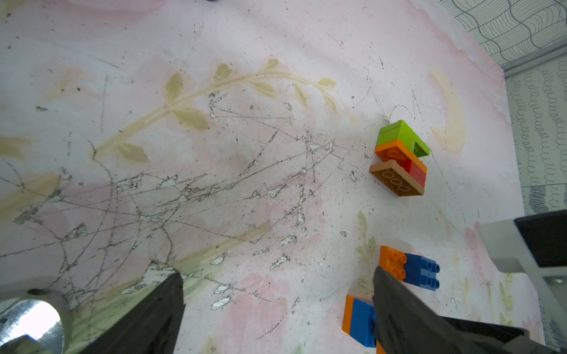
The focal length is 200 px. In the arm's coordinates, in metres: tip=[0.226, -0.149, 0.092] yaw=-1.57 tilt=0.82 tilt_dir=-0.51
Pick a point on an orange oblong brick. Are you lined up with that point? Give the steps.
Orange oblong brick: pixel (392, 258)
Going straight down, the gripper lands at: (234, 258)
Gap right in the image ≈ 0.182 m
Gap up in the image ≈ -0.012 m
Image right, in the arm's axes = (cos(yaw), sin(yaw)) = (cos(-1.57), sin(-1.57)) = (0.001, -1.000)
Image up, in the arm's axes = (-sin(yaw), cos(yaw)) = (1.000, 0.001)
Move = gap right * image right + gap up * image up = 0.182 * (0.001, -1.000) + (-0.012) * (1.000, 0.001) = (-0.012, -0.182) m
New position = tip + move = (0.226, -0.149) + (-0.012, -0.182) = (0.214, -0.331) m
Length of the move = sqrt((-0.012)^2 + (-0.182)^2) = 0.182 m
Lined up (within 0.02 m)? 0.182 >= 0.02, so no
